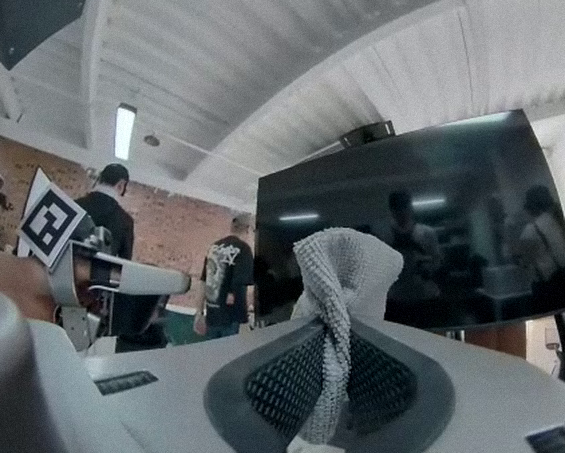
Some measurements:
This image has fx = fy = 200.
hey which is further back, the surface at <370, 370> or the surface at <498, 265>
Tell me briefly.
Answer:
Farther: the surface at <498, 265>
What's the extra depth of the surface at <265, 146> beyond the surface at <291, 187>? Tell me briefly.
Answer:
243.0 cm behind.
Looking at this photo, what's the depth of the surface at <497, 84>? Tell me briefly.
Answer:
It's 128.0 cm away.
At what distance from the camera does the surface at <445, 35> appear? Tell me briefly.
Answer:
Approximately 106.0 cm.
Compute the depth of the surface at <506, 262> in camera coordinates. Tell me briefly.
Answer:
Close to 40.0 cm.
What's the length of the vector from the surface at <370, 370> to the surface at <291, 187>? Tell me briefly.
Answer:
approx 107.2 cm
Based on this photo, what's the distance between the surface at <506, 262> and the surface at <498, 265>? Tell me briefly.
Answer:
They're about 3.2 cm apart.
